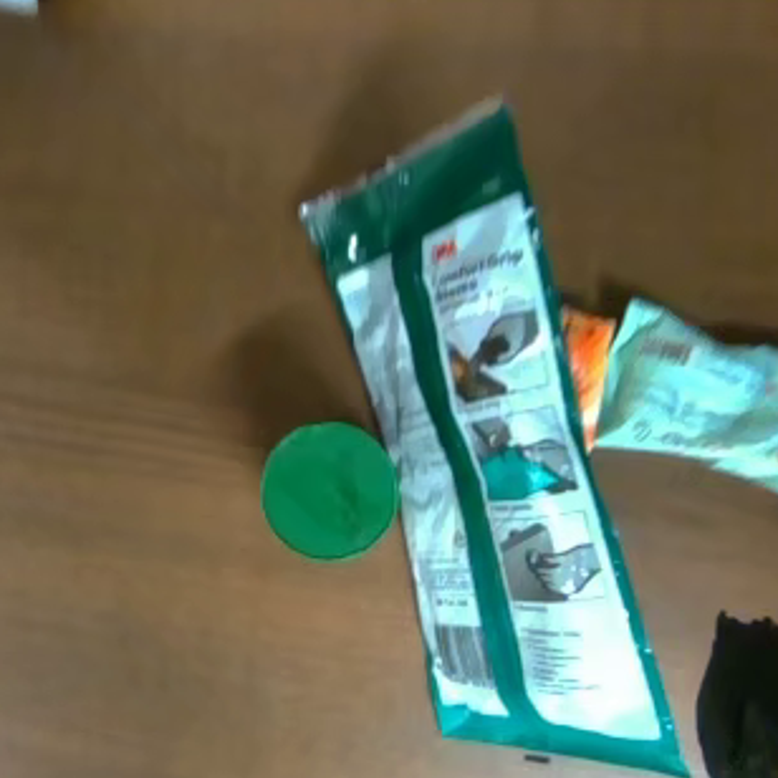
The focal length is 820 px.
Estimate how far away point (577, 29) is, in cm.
48.8
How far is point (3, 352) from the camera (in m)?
0.506
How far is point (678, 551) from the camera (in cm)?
44.3
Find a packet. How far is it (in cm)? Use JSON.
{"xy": [428, 241], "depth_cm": 40.5}
